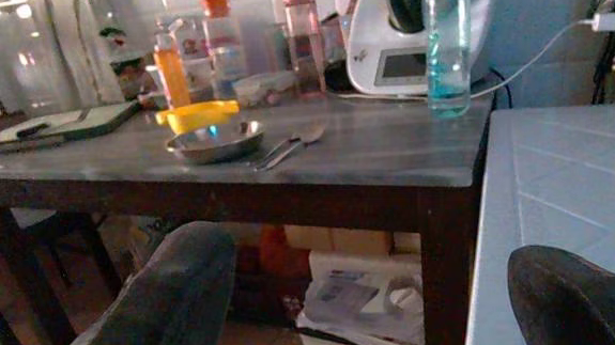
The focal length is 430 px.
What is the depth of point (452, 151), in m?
0.532
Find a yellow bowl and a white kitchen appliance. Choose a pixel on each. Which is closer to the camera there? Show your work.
Yellow bowl: at (186, 119), depth ≈ 71.3 cm
White kitchen appliance: at (386, 56), depth ≈ 85.5 cm
Compare the depths: 71.3 < 85.5
Closer to the camera: yellow bowl
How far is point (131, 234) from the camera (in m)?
1.271
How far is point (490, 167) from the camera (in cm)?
47.2
